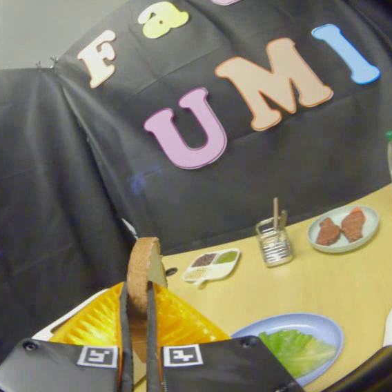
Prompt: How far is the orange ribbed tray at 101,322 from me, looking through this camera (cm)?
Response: It's 8.3 cm away.

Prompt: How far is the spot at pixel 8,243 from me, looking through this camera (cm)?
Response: It's 57.4 cm away.

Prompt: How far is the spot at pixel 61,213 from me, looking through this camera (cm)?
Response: It's 81.0 cm away.

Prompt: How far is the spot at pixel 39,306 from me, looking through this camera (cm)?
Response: It's 57.5 cm away.

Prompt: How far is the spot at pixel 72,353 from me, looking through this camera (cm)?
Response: It's 5.1 cm away.

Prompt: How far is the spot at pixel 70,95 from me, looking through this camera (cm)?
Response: It's 101.5 cm away.

